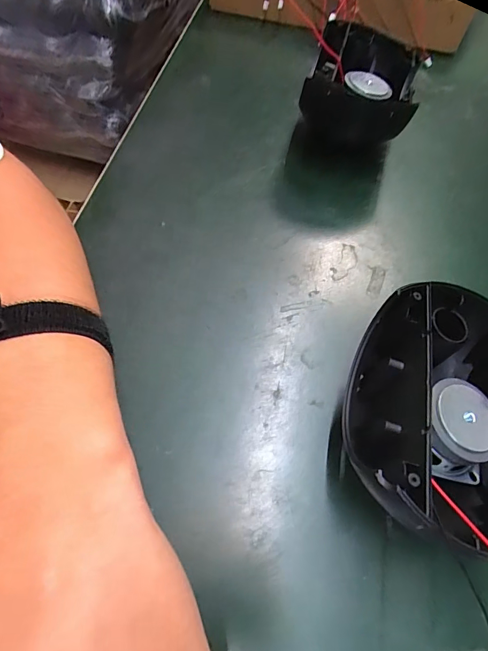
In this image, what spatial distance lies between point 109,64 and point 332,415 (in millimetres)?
1181

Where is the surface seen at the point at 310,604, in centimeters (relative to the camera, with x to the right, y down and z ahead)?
(3.4, 14.4, 20.8)

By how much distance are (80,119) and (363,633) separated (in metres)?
1.362

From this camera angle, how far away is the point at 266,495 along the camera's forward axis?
0.232 m

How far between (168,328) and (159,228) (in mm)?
97

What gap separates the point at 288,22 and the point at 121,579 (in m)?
0.564

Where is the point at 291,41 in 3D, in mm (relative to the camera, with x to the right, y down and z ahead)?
(54, -325, 476)

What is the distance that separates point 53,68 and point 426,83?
1068 millimetres

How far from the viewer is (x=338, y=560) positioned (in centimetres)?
21.7

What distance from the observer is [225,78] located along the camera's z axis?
44.2 centimetres

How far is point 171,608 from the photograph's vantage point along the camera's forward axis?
0.455 ft

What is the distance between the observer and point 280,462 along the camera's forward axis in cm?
24.2

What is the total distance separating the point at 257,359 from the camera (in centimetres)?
27.5

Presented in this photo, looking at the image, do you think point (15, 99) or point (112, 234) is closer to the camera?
point (112, 234)

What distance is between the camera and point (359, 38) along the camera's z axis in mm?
370

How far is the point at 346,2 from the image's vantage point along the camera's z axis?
0.438m

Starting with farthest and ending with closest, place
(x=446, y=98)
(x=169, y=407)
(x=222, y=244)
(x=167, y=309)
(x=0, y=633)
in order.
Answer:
(x=446, y=98) → (x=222, y=244) → (x=167, y=309) → (x=169, y=407) → (x=0, y=633)

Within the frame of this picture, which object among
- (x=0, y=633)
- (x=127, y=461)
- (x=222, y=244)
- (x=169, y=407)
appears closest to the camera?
(x=0, y=633)

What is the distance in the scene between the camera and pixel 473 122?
16.73 inches

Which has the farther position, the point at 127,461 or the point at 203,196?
the point at 203,196

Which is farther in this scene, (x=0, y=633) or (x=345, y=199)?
(x=345, y=199)

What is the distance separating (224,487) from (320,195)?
25.0 centimetres

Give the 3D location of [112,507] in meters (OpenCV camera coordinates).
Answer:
(-0.048, 0.066, 0.149)
